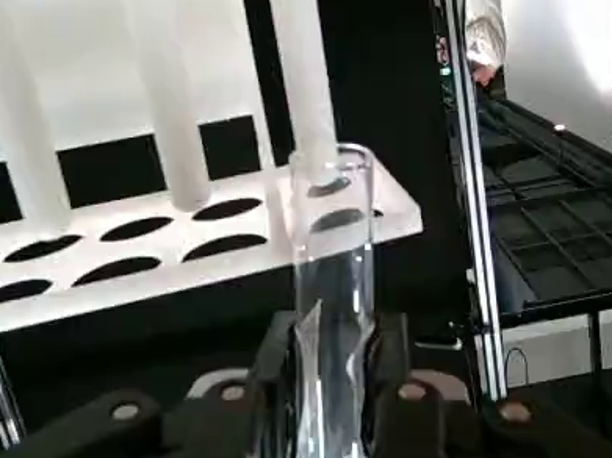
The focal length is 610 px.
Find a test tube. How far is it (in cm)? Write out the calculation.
Position in the image: (331, 193)
Opposite edges: (296, 328), (373, 328)
Apparent size = 373 - 296 = 77 px
Physical size: about 1.7 cm
Distance = focal length * physical size / apparent size = 610 * 1.7 / 77 = 13.5 cm
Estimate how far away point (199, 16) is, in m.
0.155
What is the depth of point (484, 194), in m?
1.370
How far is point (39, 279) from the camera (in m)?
0.160
